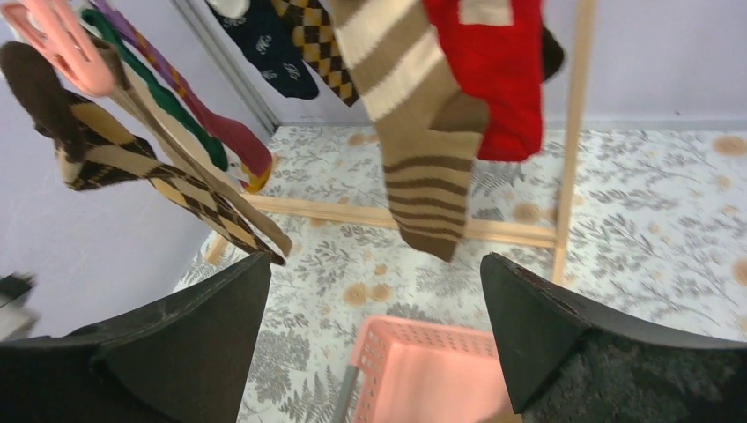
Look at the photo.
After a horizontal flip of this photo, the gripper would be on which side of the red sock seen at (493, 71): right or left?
right
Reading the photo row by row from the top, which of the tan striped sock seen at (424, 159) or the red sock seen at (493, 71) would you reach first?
the red sock
